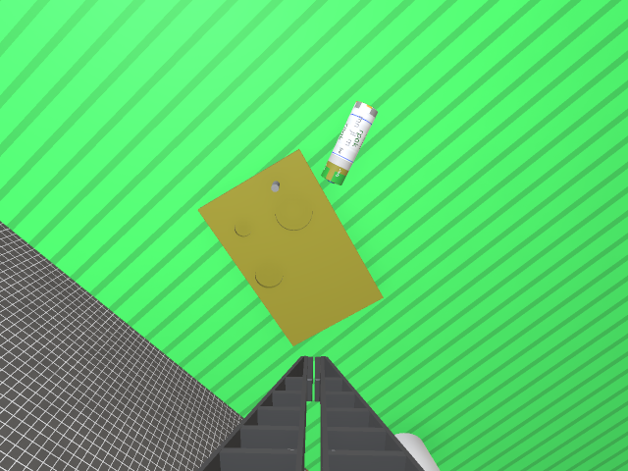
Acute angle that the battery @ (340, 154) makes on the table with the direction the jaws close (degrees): 65 deg
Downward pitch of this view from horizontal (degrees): 73 deg
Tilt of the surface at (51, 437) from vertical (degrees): 0 deg
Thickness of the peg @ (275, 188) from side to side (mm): 6 mm
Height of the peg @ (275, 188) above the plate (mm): 22 mm
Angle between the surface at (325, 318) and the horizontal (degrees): 0 deg
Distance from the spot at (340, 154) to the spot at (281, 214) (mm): 77 mm
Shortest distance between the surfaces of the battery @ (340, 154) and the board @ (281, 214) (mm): 5 mm
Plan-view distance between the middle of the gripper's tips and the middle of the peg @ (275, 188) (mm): 62 mm
